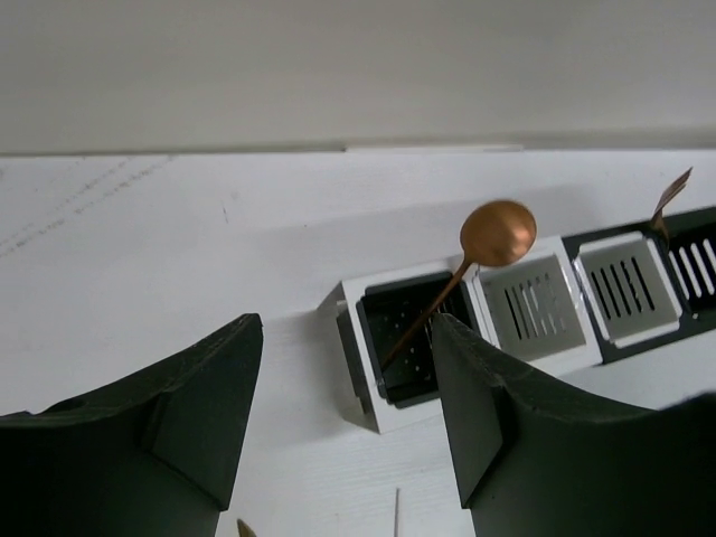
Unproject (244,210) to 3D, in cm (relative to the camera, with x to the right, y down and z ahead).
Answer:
(-11.7, -6.4, 43.7)

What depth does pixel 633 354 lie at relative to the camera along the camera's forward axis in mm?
346

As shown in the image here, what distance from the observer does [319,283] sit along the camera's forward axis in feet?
1.43

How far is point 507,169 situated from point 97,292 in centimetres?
45.6

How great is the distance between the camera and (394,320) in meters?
0.41

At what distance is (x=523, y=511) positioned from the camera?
7.1 centimetres

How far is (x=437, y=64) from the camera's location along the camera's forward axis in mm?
367

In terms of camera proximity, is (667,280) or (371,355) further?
(667,280)

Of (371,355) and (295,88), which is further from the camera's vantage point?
(295,88)

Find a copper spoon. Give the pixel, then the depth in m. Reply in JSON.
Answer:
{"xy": [497, 233], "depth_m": 0.294}

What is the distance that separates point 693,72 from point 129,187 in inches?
22.54

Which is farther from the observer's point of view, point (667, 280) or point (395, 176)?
point (395, 176)

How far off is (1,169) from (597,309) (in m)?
0.53

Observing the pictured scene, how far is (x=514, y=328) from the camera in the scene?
40.6 cm

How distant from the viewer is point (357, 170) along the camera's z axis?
0.48 metres

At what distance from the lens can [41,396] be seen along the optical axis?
358 mm

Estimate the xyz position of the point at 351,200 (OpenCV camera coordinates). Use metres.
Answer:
(-0.010, -0.079, 0.467)

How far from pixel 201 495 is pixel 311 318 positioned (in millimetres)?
333
